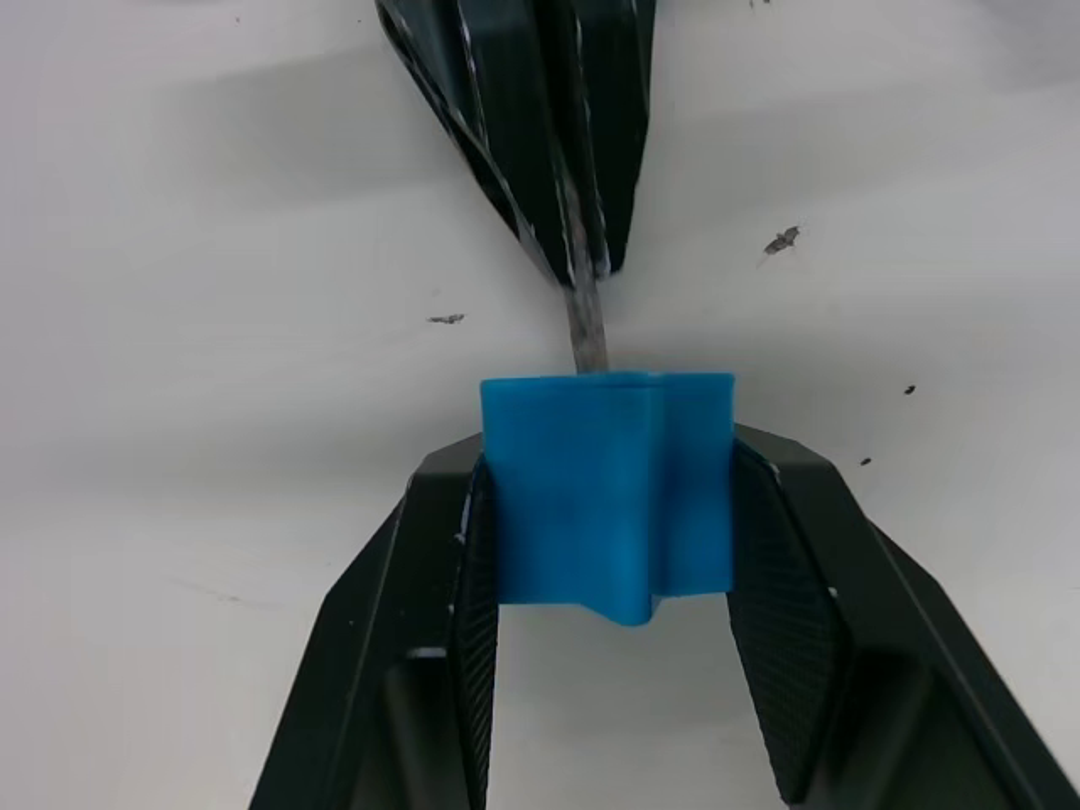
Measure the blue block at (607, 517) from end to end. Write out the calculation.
True size ≈ 2.9 cm
Endpoints: (607, 373), (607, 618)
Size in the image = 618 - 373 = 245 px
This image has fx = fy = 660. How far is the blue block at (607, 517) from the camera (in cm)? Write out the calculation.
Depth = focal length * true size / size in the image = 660 * 2.9 / 245 = 7.8 cm
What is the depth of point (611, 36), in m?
0.08
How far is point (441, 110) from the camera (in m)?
0.10
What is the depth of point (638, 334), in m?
0.11
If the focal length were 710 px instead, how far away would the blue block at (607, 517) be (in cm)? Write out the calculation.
Depth = focal length * true size / size in the image = 710 * 2.9 / 245 = 8.4 cm
